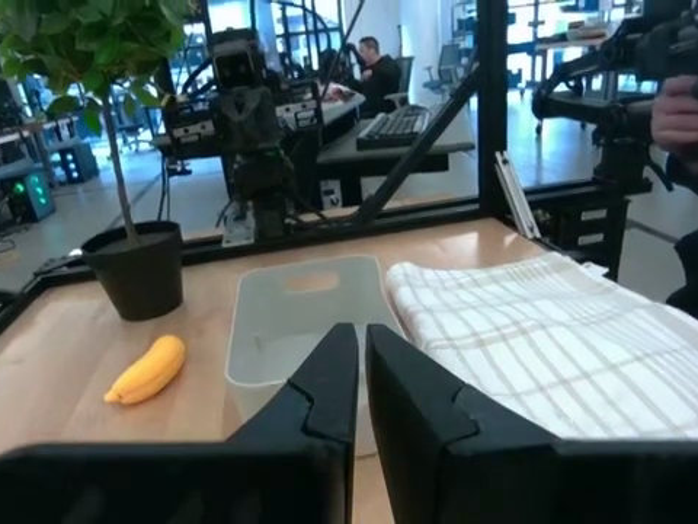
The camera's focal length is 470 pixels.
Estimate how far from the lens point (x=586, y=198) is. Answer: 78.3 centimeters
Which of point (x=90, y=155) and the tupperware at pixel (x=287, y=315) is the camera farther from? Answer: point (x=90, y=155)
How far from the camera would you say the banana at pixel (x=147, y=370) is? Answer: 42.2 centimeters
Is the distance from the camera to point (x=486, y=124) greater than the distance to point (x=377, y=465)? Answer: yes
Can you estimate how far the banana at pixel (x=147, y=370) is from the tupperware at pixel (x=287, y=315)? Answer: 14.3 centimeters
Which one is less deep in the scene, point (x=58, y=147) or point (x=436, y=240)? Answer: point (x=436, y=240)
